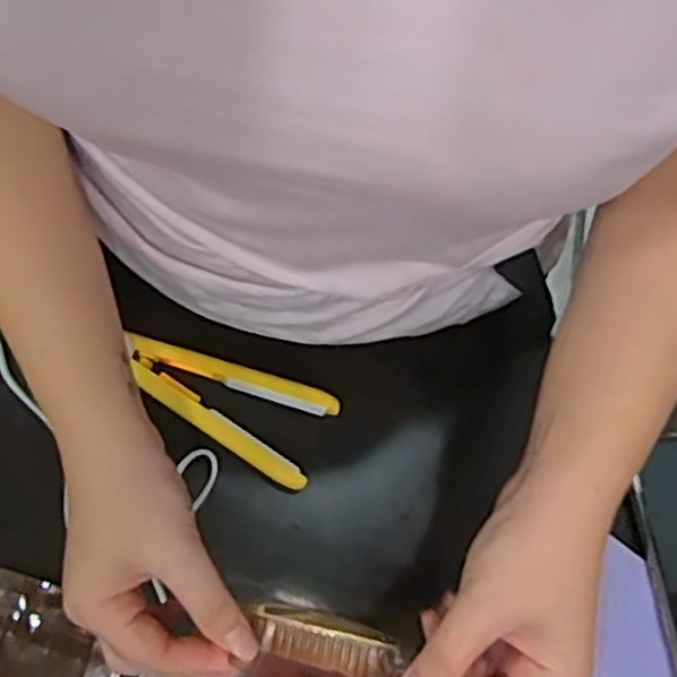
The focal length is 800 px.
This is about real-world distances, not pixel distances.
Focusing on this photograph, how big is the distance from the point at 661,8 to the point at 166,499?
261mm

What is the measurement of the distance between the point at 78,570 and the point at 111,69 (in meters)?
0.219

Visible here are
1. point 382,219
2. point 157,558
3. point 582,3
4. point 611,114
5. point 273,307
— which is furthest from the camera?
point 273,307

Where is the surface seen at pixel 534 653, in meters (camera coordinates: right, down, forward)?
(0.080, 0.131, 0.351)

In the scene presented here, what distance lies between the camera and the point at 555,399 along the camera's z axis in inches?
15.15

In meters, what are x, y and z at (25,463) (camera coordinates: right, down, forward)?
(-0.198, 0.080, 0.485)

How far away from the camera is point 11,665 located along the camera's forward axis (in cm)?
45.0

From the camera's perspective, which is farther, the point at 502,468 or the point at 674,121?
the point at 502,468

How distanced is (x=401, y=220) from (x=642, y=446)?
0.171m

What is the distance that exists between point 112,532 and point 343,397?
210mm

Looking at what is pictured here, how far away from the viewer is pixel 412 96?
0.715 feet

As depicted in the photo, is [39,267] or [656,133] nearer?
[656,133]

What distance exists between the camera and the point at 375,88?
0.715ft

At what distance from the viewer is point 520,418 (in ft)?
1.720

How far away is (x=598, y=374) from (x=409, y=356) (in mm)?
171

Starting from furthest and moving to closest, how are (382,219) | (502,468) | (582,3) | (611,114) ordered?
(502,468) → (382,219) → (611,114) → (582,3)

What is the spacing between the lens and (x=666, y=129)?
22.7cm

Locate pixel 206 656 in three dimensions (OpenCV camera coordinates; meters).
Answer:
(-0.059, 0.140, 0.352)

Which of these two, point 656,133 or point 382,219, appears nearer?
point 656,133

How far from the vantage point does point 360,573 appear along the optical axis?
500 millimetres

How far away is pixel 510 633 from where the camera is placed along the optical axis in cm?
35.1

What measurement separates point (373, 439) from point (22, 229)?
0.864 ft

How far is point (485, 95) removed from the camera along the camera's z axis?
8.47 inches
